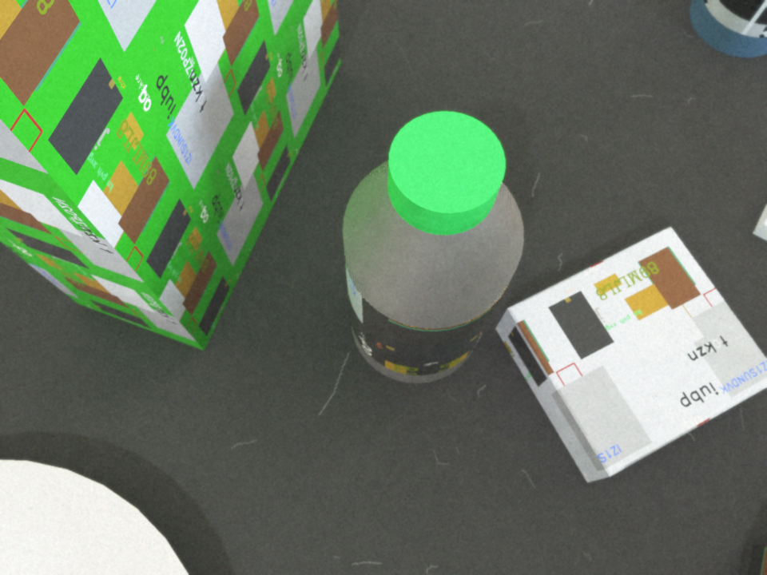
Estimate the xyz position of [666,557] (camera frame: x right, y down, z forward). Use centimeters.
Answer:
(11.2, 10.7, 26.7)

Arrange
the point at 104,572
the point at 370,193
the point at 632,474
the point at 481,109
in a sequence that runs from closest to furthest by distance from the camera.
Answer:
the point at 370,193
the point at 104,572
the point at 632,474
the point at 481,109

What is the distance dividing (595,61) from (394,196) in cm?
22.3

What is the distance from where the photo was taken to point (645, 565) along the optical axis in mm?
266

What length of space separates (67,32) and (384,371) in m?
0.181

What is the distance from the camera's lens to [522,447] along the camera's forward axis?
0.923 feet

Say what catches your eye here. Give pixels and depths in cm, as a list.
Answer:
- bottle (430, 247): 18.7 cm

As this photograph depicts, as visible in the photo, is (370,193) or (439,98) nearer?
(370,193)

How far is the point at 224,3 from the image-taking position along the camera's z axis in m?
0.205

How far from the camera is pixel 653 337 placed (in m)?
0.268

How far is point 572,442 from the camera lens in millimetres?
272

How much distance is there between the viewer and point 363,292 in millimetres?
213

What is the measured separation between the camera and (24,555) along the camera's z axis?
0.258 m

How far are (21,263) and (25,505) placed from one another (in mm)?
110

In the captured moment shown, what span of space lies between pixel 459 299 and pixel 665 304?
0.385ft

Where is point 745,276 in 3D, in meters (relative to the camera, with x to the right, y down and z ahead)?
(0.166, -0.005, 0.310)

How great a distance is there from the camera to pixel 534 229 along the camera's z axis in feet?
1.038
